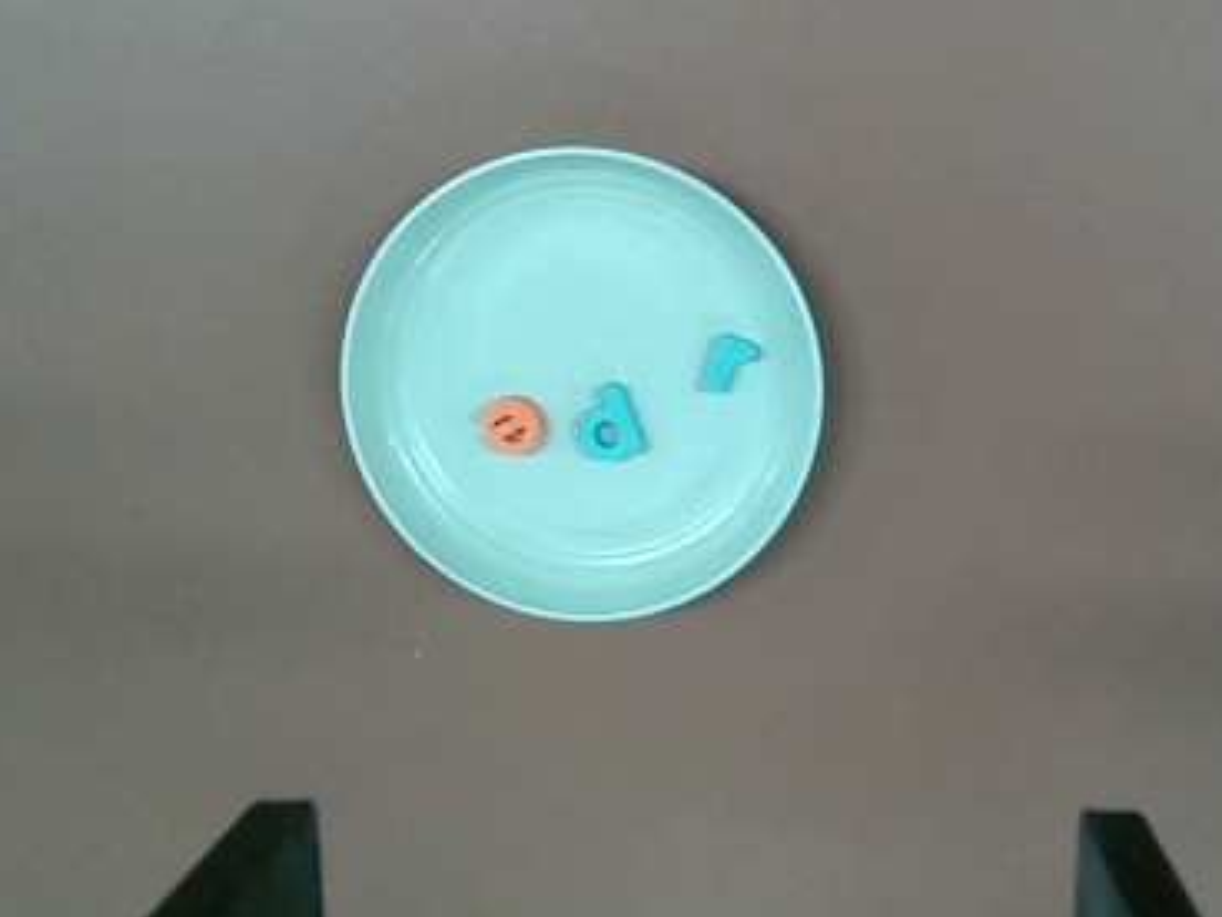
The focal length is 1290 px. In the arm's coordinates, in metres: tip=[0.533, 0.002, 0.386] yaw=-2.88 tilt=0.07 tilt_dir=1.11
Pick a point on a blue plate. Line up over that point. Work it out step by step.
Blue plate: at (592, 284)
Spot straight below the gripper: (799, 367)
Error right in the image ≈ -0.087 m
Error up in the image ≈ 0.034 m
Image right, in the arm's axes = (cos(yaw), sin(yaw)) = (cos(-2.88), sin(-2.88)) = (-0.966, -0.259)
Image up, in the arm's axes = (-sin(yaw), cos(yaw)) = (0.259, -0.966)
Move = error right × image right + error up × image up = -0.087 × (-0.966, -0.259) + 0.034 × (0.259, -0.966) = (0.093, -0.010) m
Target = tip + move = (0.533, 0.002) + (0.093, -0.010) = (0.626, -0.008) m
Distance to move = √(0.093² + (-0.010)²) = 0.094 m
Lined up already (within 0.02 m)? 0.094 ≥ 0.02, so no
